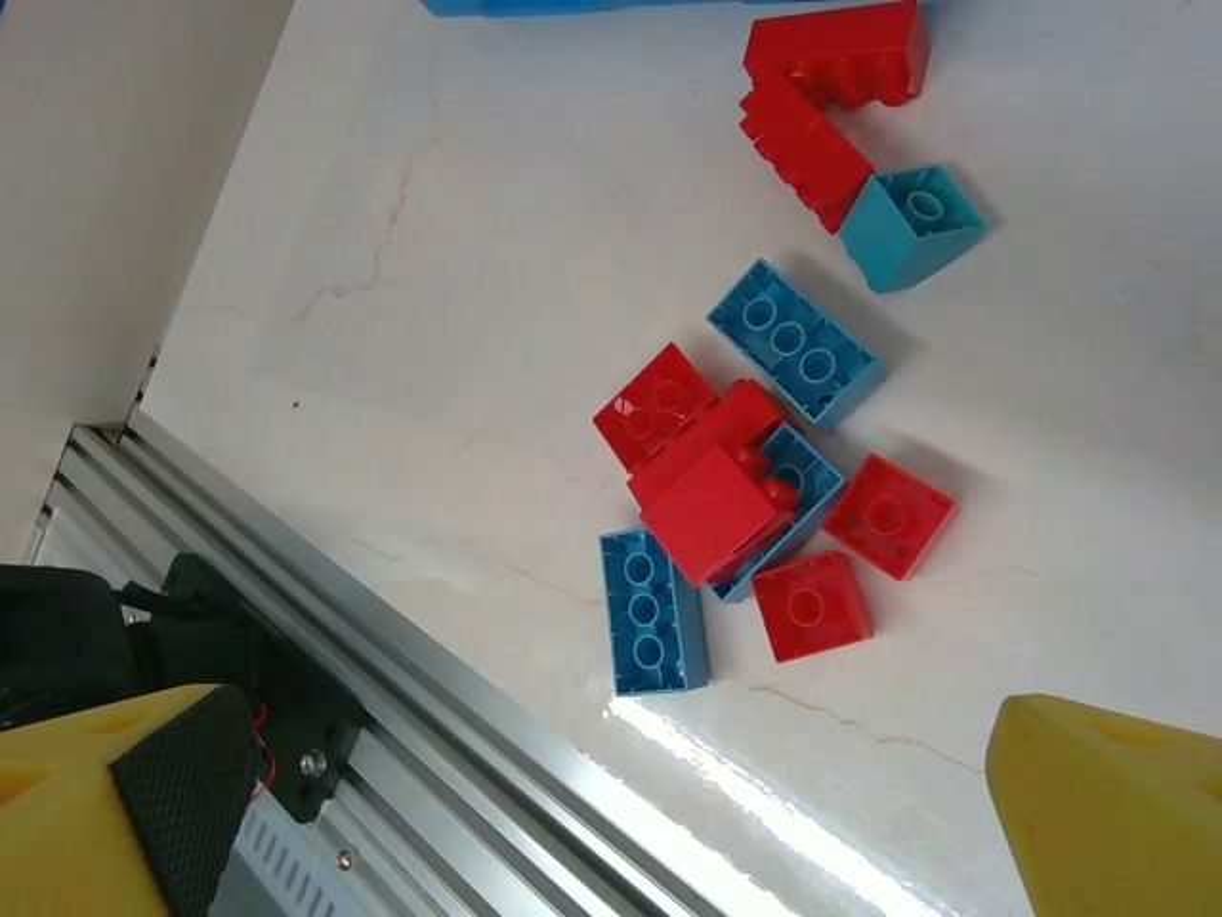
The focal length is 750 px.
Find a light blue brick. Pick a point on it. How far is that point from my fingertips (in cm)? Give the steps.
Where the fingertips would meet: at (618, 727), depth ≈ 9.4 cm
Light blue brick: at (909, 224), depth ≈ 26.3 cm
Ahead = object depth - fingertip depth = 26.3 - 9.4 = 16.9 cm
Right of the fingertips ≈ 10.5 cm
Down from the fingertips ≈ -11.6 cm
Total distance = √(ahead² + right² + down²) = √(16.9² + 10.5² + (-11.6)²) = 23.0 cm
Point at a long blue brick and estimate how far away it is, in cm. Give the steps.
Position in the image: (655, 619)
Opposite edges: (609, 614), (698, 605)
Size in the image = √((698 - 609)² + (614 - 605)²) = 89 px
Physical size ≈ 3.6 cm
Distance from the camera = focal length · physical size / size in the image = 750 · 3.6 / 89 = 30.3 cm
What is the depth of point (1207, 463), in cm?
22.6
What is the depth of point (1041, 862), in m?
0.083
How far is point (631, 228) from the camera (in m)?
0.352
